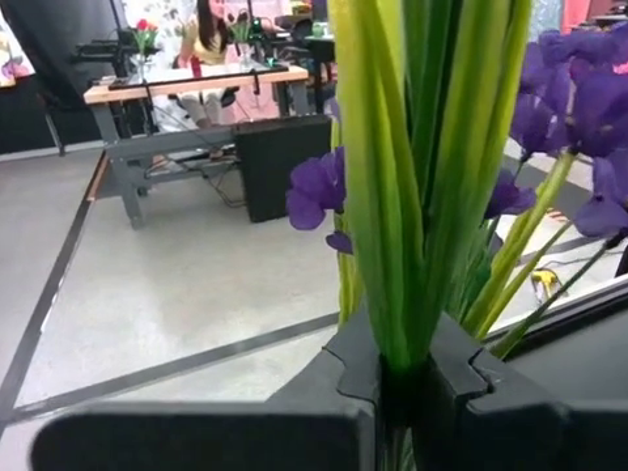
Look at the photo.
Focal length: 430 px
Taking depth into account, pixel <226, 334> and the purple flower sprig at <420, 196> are 1.8 meters apart.
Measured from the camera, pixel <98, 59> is 2.7 meters away.
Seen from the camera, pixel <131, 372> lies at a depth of 1.7 meters.
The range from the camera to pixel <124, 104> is 2.7 meters.
